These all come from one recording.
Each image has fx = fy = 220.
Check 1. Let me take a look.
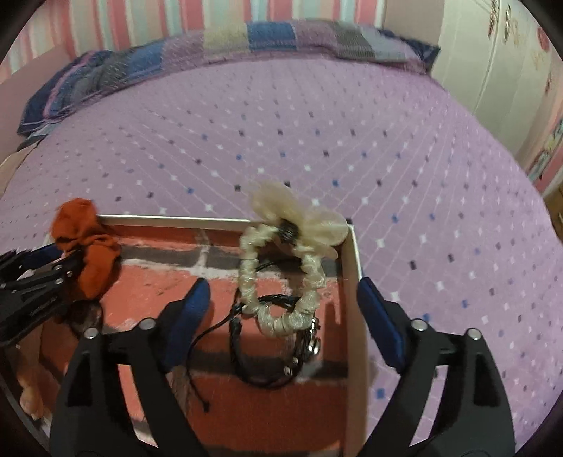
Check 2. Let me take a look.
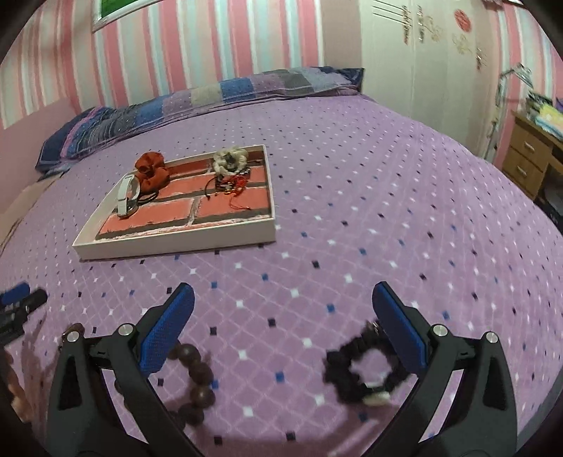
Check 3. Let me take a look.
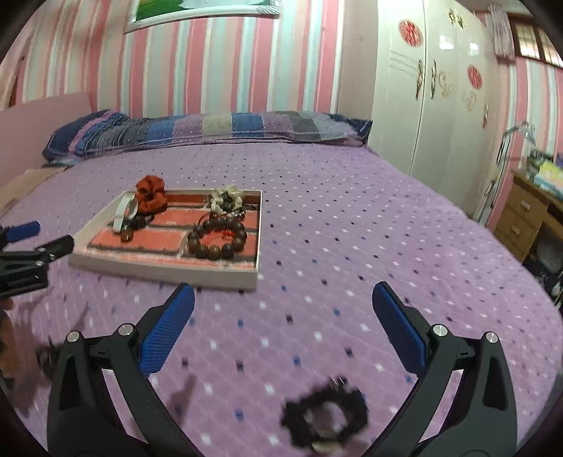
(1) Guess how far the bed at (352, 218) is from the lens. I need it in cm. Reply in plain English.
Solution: It's 43.0 centimeters away.
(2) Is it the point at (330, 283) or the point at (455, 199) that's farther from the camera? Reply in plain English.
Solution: The point at (455, 199), by depth.
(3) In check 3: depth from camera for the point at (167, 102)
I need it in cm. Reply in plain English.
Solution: 138.8 centimeters or so.
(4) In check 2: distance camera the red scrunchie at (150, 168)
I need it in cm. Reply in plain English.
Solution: Somewhere near 38.3 centimeters.
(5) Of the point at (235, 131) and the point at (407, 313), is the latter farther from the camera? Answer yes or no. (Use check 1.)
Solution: no
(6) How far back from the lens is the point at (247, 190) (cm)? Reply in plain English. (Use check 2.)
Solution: I'd say 34.5 centimeters.
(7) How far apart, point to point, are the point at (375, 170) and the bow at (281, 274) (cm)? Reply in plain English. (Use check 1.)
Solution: roughly 16.9 centimeters
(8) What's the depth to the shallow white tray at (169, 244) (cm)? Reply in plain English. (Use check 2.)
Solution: Estimated at 23.6 centimeters.
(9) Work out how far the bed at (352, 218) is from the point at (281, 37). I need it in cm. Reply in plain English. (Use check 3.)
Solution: Roughly 168.0 centimeters.
